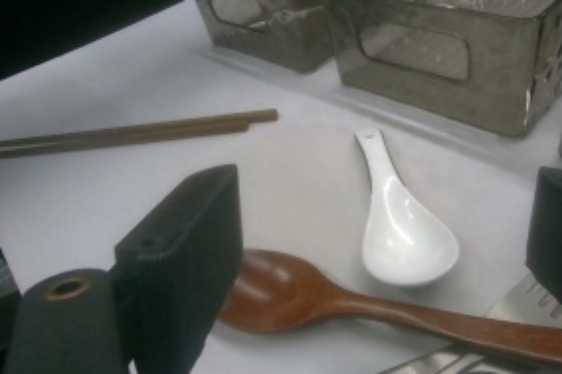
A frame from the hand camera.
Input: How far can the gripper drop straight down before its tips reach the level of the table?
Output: 0.095 m
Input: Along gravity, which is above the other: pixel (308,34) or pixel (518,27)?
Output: pixel (518,27)
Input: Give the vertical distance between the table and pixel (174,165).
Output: 0.000 m
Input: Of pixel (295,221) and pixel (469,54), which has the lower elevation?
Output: pixel (295,221)
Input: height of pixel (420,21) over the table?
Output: 0.066 m
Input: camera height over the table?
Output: 0.175 m
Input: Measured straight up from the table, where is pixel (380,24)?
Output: 0.059 m
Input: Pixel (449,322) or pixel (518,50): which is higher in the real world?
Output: pixel (518,50)
